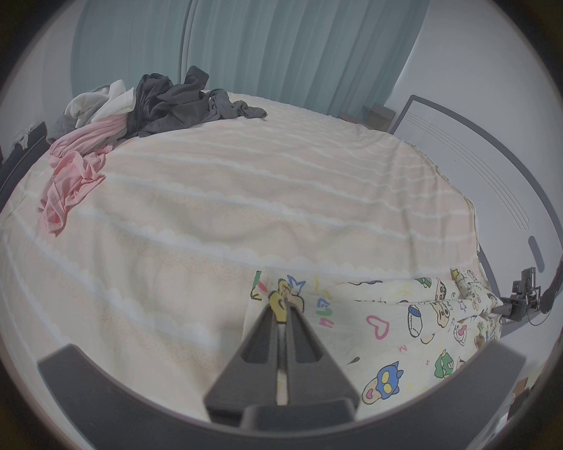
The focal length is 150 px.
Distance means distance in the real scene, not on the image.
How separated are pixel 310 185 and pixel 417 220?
272 millimetres

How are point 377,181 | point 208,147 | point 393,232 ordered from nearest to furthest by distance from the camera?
point 393,232
point 208,147
point 377,181

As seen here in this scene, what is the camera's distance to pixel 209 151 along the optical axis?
251 mm

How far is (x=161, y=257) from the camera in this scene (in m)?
0.120

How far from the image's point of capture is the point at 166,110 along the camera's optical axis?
0.256 m

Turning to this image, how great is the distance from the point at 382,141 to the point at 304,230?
666mm

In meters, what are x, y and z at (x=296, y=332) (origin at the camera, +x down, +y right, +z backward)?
(0.052, 0.007, -0.064)

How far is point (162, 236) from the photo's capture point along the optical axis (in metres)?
0.133

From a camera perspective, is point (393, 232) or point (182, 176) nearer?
point (182, 176)

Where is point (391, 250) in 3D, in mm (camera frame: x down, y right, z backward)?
(39, 173, -203)

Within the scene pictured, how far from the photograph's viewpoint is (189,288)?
0.113m

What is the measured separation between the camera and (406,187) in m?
0.356

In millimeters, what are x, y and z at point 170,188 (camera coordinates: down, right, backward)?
(-50, -149, -175)

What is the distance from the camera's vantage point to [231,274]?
13.1 centimetres

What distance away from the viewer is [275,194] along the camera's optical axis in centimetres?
21.4

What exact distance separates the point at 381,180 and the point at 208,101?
0.515 meters

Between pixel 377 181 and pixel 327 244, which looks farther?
pixel 377 181

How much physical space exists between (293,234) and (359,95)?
5.302ft

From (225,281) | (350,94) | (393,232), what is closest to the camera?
(225,281)

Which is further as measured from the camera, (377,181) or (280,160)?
(377,181)

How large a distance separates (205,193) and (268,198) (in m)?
0.083

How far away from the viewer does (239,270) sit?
136 mm

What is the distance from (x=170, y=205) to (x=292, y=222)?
5.98 inches
